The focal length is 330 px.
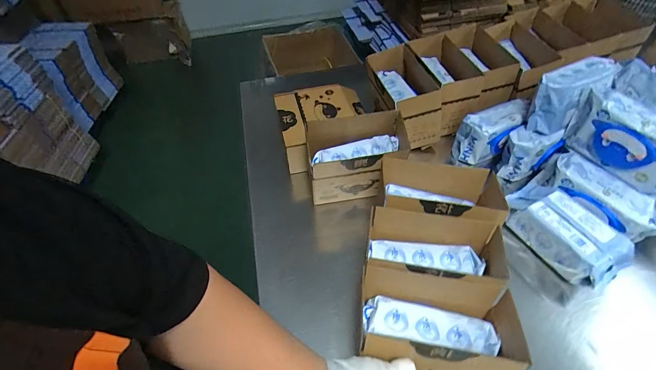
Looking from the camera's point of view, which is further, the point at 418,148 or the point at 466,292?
the point at 418,148

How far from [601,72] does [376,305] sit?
2.189 feet

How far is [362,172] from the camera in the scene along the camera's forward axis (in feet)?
2.059

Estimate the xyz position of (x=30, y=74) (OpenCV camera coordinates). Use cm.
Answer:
(-118.7, -44.2, 130.7)

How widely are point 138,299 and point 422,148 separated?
0.705m

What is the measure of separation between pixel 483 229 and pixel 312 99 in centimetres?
47.6

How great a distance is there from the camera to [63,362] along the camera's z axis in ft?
0.584

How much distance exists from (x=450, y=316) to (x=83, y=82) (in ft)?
7.057

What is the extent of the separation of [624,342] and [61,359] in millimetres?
739

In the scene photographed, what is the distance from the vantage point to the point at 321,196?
0.692 m

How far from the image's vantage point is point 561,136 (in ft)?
2.268

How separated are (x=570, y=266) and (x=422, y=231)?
0.280 meters

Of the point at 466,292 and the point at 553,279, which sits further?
the point at 553,279

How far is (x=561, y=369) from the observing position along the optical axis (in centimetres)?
52.1

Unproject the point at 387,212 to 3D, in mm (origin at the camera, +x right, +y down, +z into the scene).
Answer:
(95, 43, 520)

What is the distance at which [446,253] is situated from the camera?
19.99 inches

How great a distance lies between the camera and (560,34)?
38.03 inches

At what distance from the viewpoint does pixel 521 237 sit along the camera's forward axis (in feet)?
2.100

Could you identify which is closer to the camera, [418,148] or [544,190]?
[544,190]

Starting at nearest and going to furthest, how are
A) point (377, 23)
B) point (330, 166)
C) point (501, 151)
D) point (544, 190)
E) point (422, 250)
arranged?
point (422, 250), point (330, 166), point (544, 190), point (501, 151), point (377, 23)

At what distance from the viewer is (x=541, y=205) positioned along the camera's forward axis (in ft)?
2.014

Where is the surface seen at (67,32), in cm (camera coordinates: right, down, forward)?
(-139.6, -81.9, 175.7)

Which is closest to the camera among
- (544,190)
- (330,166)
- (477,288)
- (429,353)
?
(429,353)
